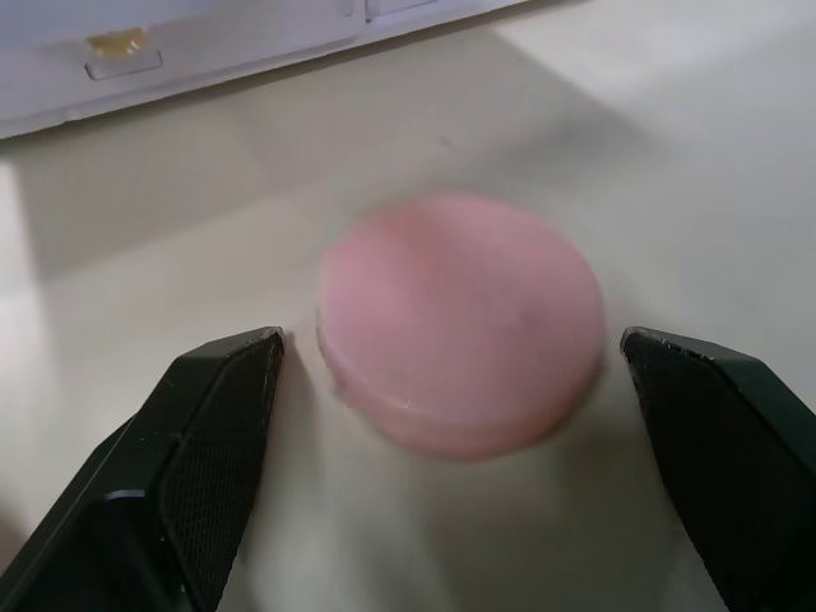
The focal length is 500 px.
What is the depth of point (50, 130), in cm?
15.7
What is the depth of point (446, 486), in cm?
8.5
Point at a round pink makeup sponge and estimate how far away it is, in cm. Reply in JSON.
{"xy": [462, 323], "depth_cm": 8.8}
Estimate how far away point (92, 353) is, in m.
0.10
